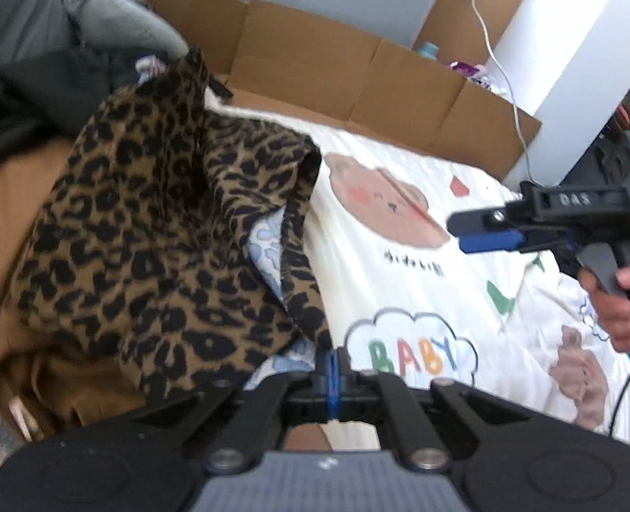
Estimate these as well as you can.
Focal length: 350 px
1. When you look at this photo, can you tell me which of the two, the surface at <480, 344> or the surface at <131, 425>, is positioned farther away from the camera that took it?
the surface at <480, 344>
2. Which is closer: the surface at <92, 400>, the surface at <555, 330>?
the surface at <92, 400>
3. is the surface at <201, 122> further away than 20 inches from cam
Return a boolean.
false
